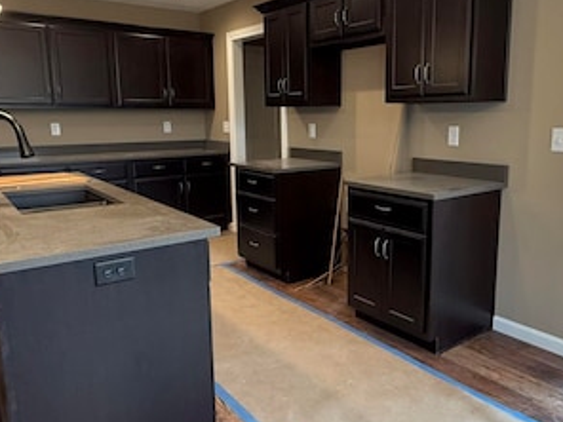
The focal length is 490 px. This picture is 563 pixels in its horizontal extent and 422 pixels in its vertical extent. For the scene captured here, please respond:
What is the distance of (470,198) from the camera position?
2.64 m

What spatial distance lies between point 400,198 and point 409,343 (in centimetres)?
86

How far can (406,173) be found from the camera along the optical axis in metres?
3.30

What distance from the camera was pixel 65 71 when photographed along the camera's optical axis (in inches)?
195

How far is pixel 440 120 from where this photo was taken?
3113 millimetres

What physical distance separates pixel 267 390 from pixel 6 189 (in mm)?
1744

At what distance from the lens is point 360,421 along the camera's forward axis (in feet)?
6.96

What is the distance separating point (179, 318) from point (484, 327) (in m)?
1.97

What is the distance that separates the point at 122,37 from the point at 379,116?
3.01 m

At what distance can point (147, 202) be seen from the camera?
2.28 meters

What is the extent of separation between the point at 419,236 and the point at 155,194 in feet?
11.1

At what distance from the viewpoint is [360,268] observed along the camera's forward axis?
119 inches

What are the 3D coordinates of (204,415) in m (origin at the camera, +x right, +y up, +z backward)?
(-0.27, -0.77, -1.91)

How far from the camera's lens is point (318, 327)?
305cm

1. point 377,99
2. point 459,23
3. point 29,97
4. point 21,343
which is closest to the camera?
point 21,343

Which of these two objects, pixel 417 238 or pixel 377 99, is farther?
pixel 377 99

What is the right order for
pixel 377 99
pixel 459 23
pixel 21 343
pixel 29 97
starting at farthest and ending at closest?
1. pixel 29 97
2. pixel 377 99
3. pixel 459 23
4. pixel 21 343

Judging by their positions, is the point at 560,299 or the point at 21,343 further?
the point at 560,299

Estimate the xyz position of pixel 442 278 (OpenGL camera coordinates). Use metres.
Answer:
(0.90, -0.37, -2.61)

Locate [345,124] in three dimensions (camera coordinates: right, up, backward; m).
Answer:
(0.56, 0.72, -3.98)

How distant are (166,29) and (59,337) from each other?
447 cm

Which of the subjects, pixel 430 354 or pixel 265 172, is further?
pixel 265 172

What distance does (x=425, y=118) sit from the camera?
3.21 meters
